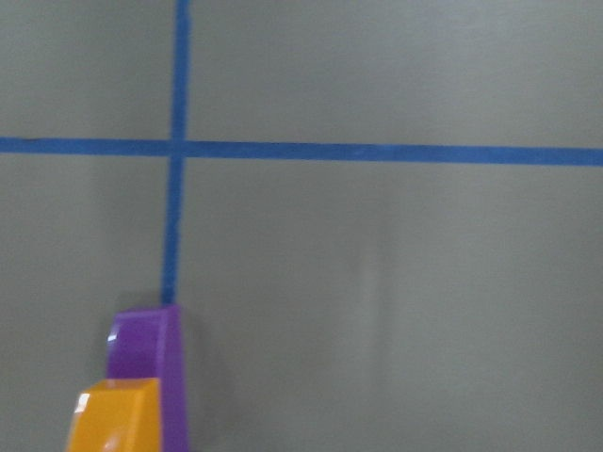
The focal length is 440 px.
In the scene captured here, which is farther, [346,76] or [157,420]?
[346,76]

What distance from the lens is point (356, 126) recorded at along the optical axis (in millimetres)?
252

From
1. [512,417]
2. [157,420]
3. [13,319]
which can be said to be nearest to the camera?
[157,420]

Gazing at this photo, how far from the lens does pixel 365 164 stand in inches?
9.92

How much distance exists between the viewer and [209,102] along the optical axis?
0.850 feet

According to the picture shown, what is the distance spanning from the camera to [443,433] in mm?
249

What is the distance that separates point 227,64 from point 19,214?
0.522 feet

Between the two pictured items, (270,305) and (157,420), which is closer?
(157,420)

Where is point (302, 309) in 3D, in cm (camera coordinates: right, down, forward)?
(0.0, 5.0, 25.5)

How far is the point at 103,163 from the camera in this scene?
0.871 ft

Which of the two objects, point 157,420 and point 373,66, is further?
point 373,66

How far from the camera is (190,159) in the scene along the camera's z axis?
0.261m

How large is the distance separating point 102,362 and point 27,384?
5.1 centimetres

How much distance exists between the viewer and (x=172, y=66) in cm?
26.1

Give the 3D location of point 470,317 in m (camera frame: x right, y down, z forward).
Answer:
(0.095, 0.053, 0.247)

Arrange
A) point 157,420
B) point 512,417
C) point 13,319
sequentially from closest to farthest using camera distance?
point 157,420, point 512,417, point 13,319

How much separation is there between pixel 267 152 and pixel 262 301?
89 mm

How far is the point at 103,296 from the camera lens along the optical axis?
0.266 m

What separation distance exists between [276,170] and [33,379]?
0.199m

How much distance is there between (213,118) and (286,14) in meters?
0.074

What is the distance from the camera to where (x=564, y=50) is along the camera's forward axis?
0.242 m

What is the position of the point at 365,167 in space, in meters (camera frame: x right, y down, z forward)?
(0.036, -0.033, 0.252)

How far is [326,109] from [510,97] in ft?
0.339
